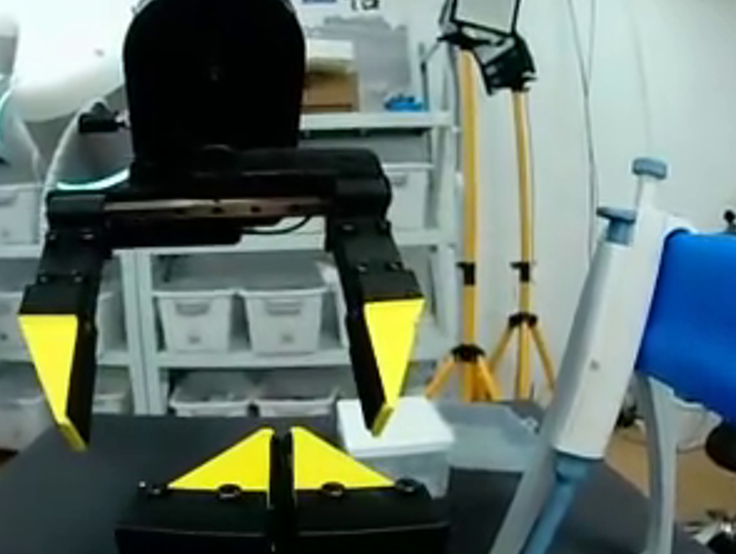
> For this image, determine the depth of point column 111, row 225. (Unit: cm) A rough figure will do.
18
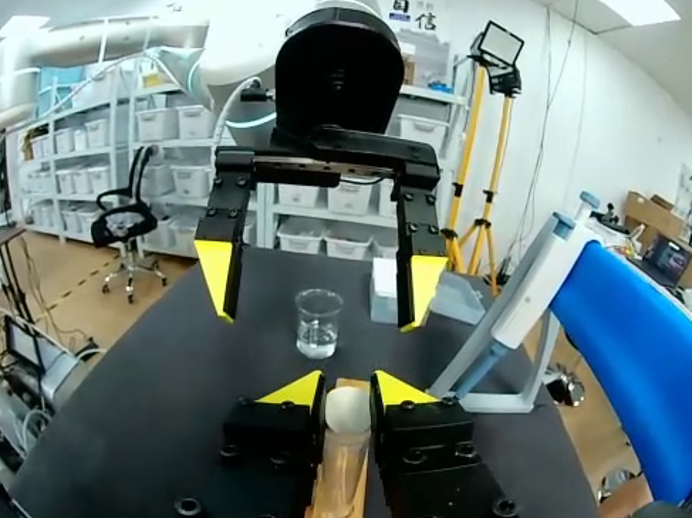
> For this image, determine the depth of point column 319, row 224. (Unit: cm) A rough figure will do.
219
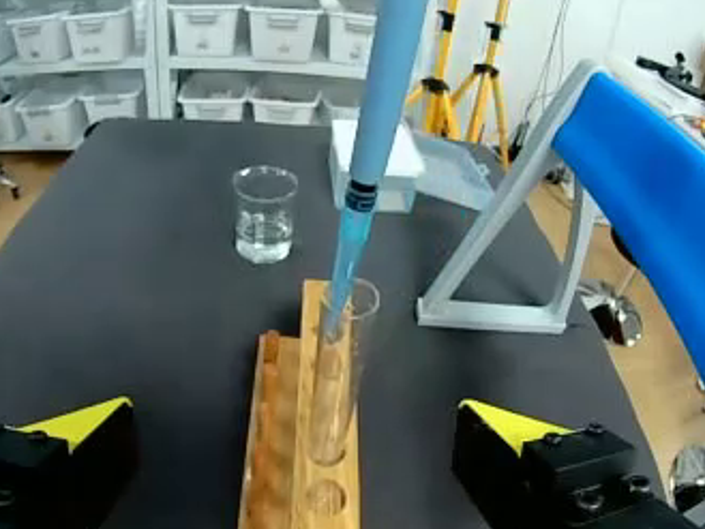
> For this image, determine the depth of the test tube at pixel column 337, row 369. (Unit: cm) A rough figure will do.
17
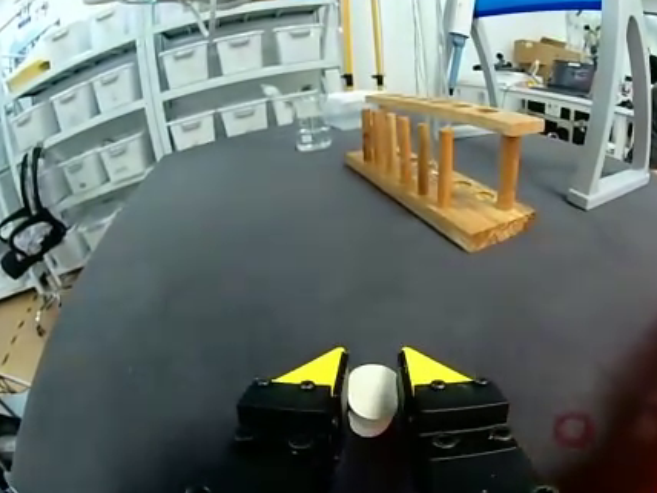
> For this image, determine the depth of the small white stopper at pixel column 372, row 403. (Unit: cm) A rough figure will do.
9
